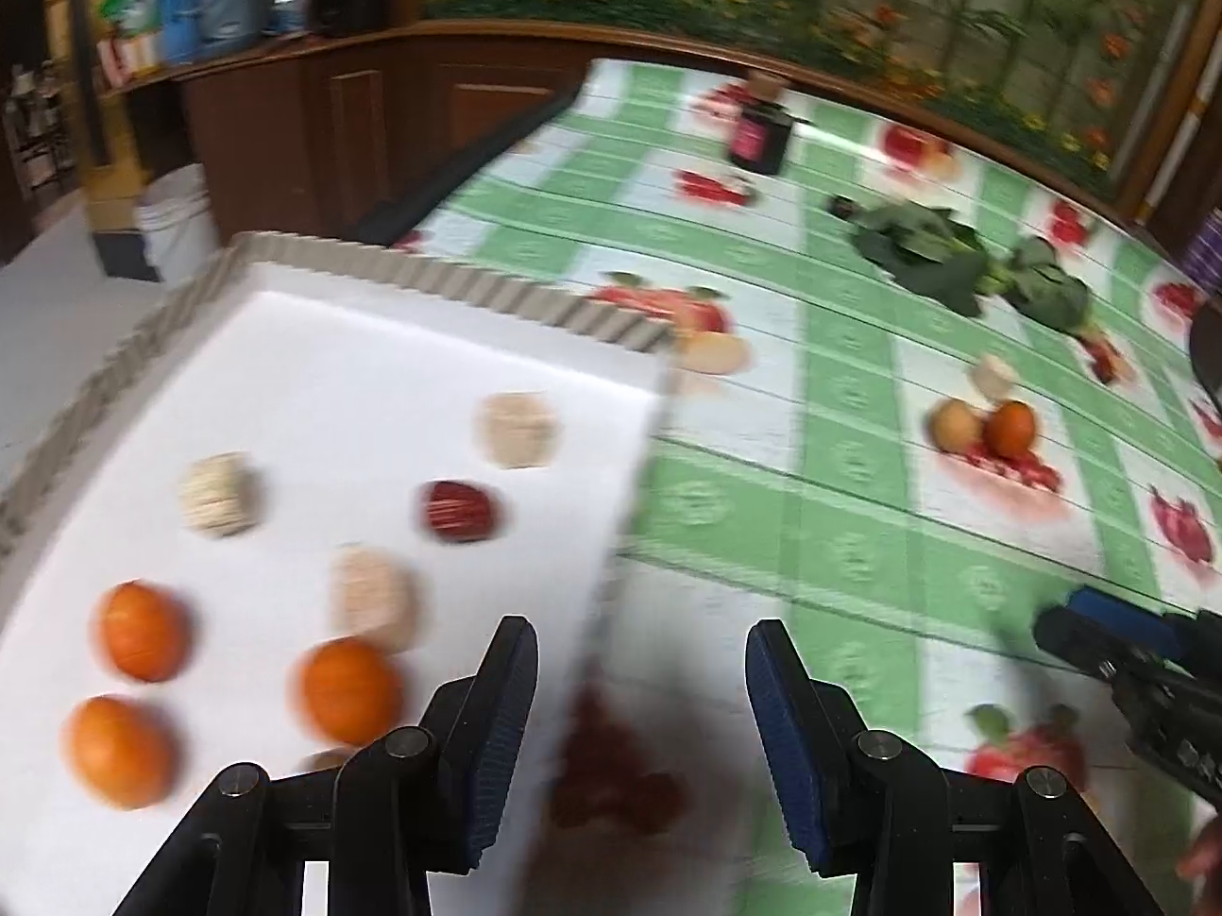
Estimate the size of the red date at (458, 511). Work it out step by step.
Actual size ≈ 2.4 cm
Edge pixels: (424, 511), (497, 511)
Size in the image = 497 - 424 = 73 px
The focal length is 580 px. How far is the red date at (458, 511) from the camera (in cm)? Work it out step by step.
Distance from the camera = focal length · actual size / size in the image = 580 · 2.4 / 73 = 19.1 cm
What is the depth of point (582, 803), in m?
0.156
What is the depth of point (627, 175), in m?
0.406
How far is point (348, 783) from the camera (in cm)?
6.6
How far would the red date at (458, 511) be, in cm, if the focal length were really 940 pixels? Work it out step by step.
Distance from the camera = focal length · actual size / size in the image = 940 · 2.4 / 73 = 30.9 cm
